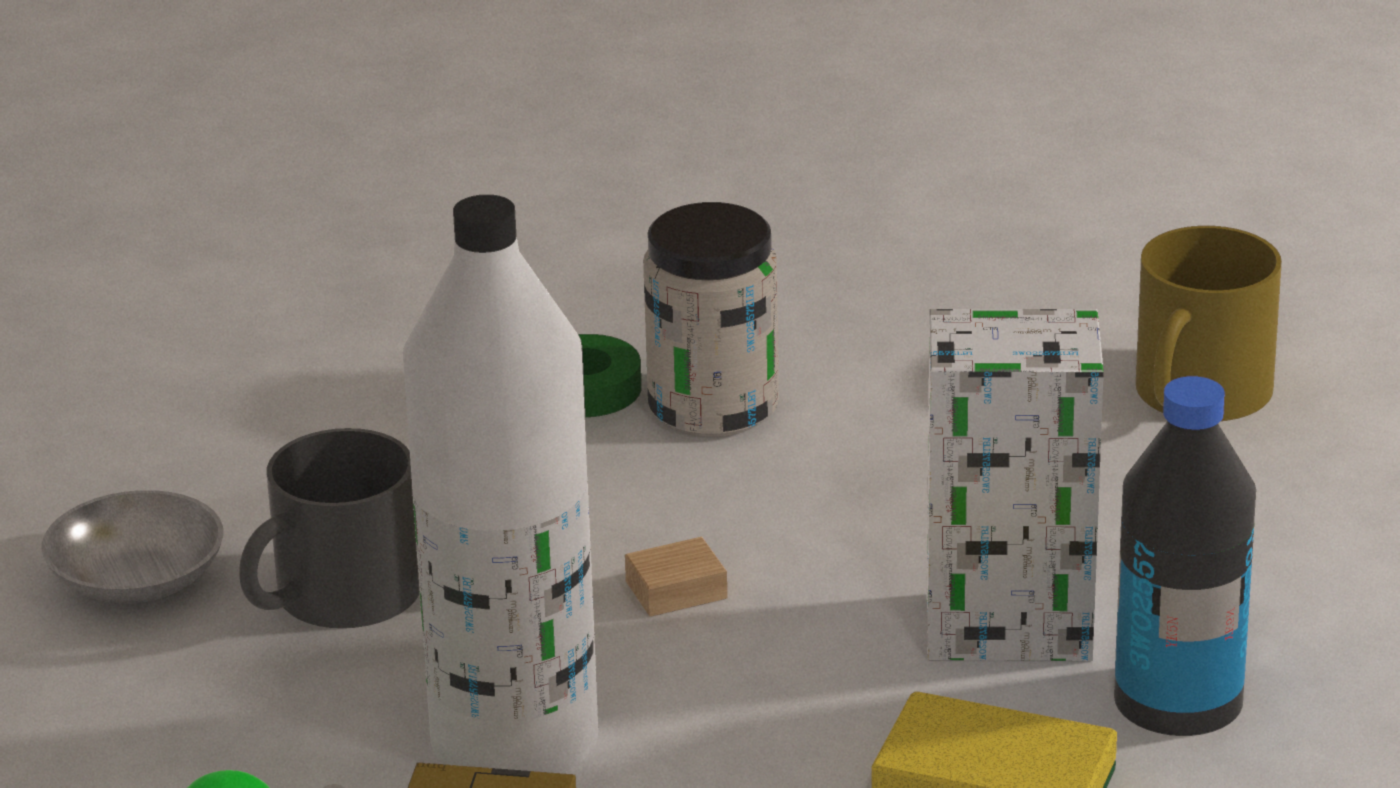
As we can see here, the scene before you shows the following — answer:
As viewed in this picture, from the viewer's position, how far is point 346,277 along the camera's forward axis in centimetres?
243.0

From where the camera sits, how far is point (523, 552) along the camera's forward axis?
1896 mm

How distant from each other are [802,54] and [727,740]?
0.815 m

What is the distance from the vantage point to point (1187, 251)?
228.6 centimetres

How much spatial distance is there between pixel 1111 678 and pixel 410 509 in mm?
389

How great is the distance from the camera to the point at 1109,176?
2.525m

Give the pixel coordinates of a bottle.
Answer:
(501, 508)

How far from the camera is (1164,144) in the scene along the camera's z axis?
8.406 feet

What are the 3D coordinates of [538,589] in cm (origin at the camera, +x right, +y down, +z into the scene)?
(-8.1, 9.7, 191.0)

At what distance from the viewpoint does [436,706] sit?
6.454ft

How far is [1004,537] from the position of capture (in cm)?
201.0

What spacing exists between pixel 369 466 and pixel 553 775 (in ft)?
1.032

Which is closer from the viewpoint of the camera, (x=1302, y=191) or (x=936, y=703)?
(x=936, y=703)

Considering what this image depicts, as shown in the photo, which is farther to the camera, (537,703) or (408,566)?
(408,566)

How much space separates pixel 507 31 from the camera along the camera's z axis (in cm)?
273.5

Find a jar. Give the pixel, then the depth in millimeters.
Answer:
(711, 319), 2206 millimeters

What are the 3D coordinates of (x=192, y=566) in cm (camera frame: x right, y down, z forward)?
(-28.3, 9.6, 213.7)

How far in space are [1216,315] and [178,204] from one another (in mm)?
713

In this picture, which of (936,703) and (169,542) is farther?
(169,542)
